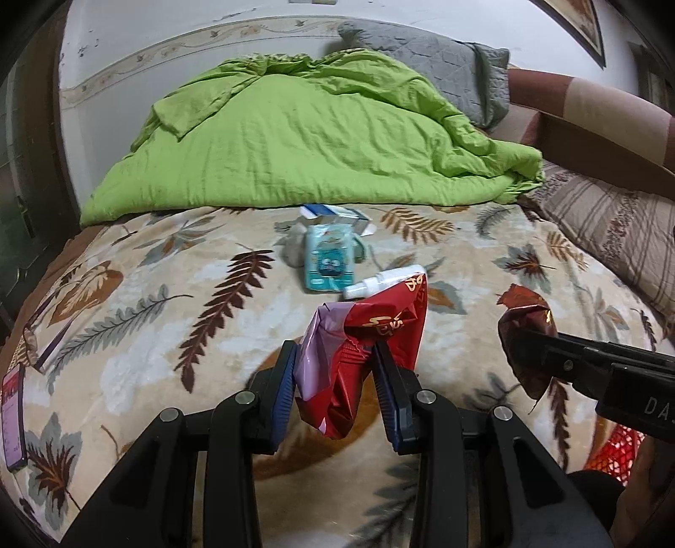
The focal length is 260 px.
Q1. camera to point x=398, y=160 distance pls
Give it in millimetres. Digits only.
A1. 573

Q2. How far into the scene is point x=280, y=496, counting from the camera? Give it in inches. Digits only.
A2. 4.9

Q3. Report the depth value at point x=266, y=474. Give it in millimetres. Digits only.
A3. 136

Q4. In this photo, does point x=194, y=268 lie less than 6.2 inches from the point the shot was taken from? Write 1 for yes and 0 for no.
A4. 0

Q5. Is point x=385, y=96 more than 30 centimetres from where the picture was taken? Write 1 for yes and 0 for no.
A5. 1

